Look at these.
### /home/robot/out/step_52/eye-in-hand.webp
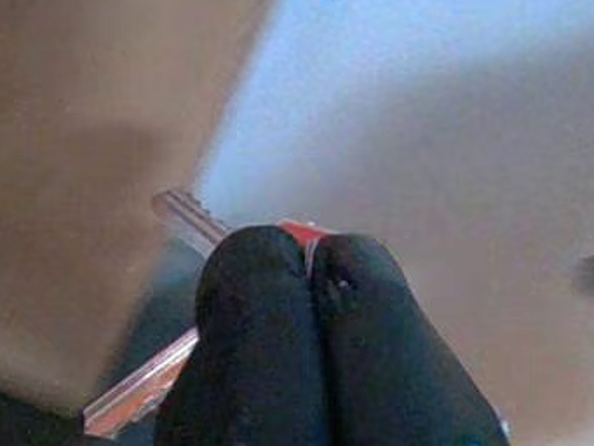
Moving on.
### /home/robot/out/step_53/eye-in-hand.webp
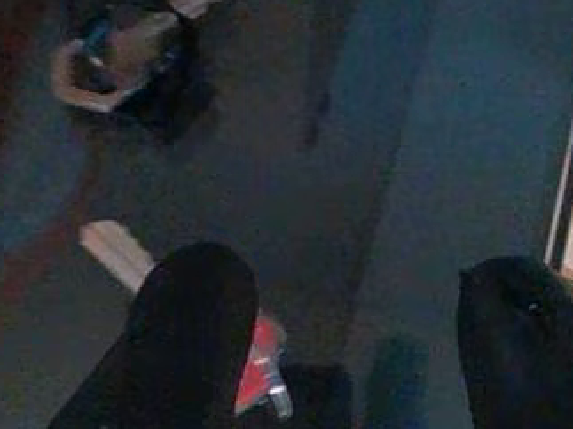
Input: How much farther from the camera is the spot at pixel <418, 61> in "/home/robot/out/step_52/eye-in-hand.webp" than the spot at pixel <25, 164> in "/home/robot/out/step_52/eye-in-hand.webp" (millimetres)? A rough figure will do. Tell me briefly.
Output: Looks like 159mm.
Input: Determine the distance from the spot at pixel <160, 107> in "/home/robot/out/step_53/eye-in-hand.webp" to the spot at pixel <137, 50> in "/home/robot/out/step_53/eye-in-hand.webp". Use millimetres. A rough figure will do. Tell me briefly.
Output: It comes to 14mm.
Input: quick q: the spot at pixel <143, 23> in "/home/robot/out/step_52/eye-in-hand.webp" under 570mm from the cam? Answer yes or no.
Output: yes
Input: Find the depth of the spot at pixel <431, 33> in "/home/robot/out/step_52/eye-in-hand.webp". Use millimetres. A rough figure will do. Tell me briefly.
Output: Estimated at 427mm.
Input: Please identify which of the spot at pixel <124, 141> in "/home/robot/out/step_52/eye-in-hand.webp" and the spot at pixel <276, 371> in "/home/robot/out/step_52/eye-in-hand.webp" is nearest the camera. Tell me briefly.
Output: The spot at pixel <276, 371> in "/home/robot/out/step_52/eye-in-hand.webp", I think.
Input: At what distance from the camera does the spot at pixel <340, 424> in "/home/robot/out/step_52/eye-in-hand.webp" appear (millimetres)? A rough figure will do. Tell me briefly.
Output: Close to 64mm.
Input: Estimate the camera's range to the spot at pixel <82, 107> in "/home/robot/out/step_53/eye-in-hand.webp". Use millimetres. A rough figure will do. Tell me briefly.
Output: 171mm.
